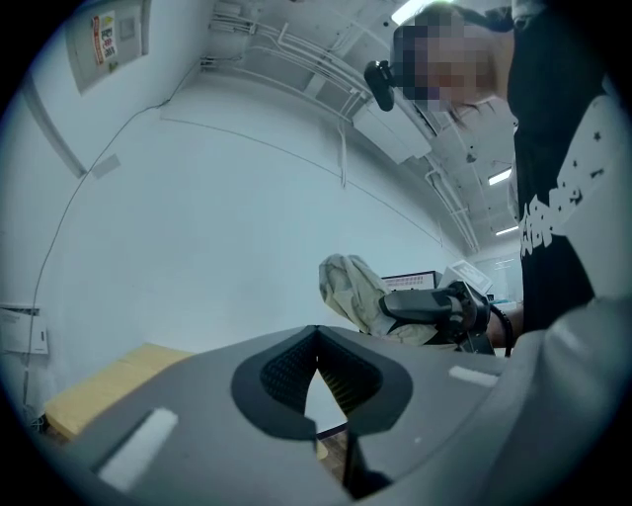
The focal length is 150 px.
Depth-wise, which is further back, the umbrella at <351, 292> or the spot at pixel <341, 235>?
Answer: That would be the spot at pixel <341, 235>.
